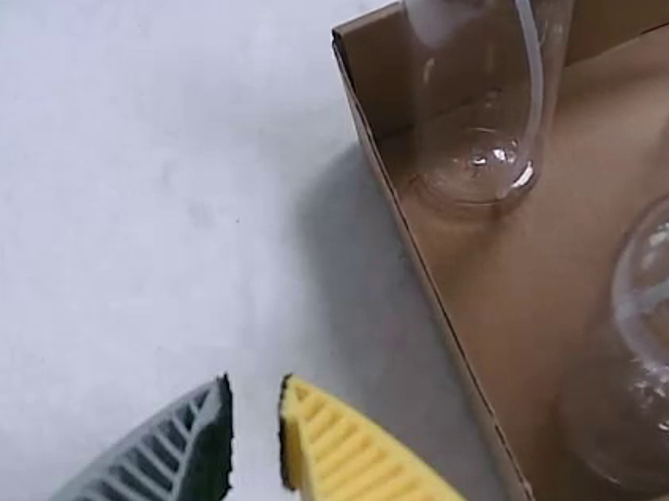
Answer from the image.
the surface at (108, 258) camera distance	0.25 meters
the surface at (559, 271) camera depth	0.23 meters
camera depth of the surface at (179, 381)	0.22 meters
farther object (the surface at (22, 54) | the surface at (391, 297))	the surface at (22, 54)
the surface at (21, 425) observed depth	0.22 meters
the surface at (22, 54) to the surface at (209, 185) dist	0.11 meters
